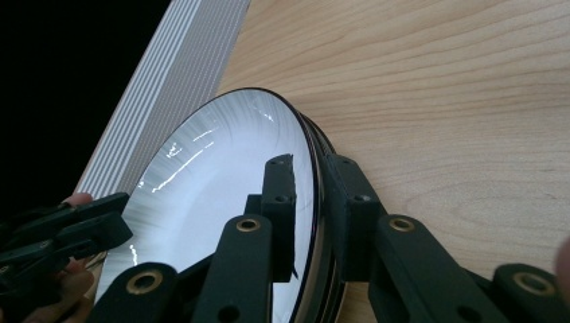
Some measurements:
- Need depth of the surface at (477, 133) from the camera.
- approximately 13.1 centimetres
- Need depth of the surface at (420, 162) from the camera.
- approximately 14.3 centimetres
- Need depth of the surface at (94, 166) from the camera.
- approximately 46.1 centimetres
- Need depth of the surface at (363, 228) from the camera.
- approximately 7.4 centimetres
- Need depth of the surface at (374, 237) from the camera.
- approximately 7.4 centimetres
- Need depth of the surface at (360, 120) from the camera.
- approximately 17.5 centimetres
